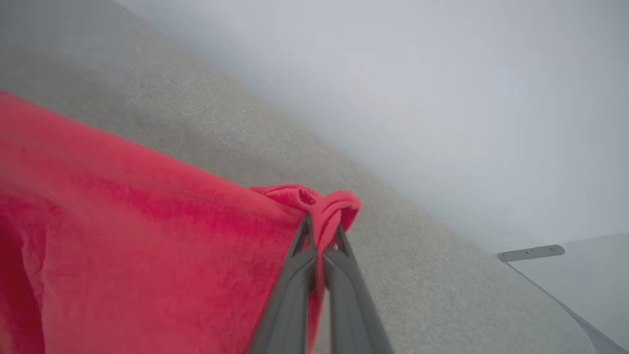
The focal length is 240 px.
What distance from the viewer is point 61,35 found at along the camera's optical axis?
312 mm

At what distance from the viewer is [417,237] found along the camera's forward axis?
0.300m

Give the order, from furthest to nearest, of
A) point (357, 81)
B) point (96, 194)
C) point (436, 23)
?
point (357, 81), point (436, 23), point (96, 194)

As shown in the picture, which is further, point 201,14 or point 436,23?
point 201,14

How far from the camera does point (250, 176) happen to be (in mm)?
279

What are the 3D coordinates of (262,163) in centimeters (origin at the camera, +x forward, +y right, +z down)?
(29.0, -6.1, -1.5)

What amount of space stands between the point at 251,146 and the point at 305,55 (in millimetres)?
178

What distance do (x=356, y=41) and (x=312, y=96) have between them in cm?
12.9

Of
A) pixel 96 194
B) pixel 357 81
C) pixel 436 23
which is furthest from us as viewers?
pixel 357 81

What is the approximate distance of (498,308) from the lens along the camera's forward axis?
0.955 ft

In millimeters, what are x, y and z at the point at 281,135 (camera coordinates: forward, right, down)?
(316, -41, -53)

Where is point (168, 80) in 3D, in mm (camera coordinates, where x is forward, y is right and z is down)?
(313, -191, -126)

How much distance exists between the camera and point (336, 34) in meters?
0.321

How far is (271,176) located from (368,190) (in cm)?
12.5

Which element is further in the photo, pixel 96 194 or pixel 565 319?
pixel 565 319

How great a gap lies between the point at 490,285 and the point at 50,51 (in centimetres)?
65.0

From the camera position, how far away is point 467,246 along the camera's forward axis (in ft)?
1.031

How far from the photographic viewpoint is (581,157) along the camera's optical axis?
278mm

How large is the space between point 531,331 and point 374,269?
0.232 meters

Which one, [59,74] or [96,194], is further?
[59,74]

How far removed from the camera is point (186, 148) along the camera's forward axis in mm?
277

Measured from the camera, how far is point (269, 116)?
0.326m

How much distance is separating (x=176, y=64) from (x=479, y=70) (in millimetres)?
388
